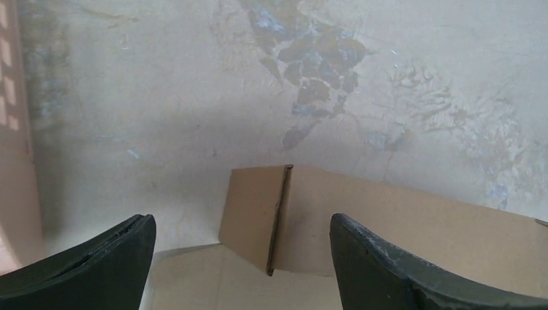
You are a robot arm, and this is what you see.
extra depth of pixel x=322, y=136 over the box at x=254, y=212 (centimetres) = 9.2
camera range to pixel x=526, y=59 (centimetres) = 38.7
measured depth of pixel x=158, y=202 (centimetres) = 22.5
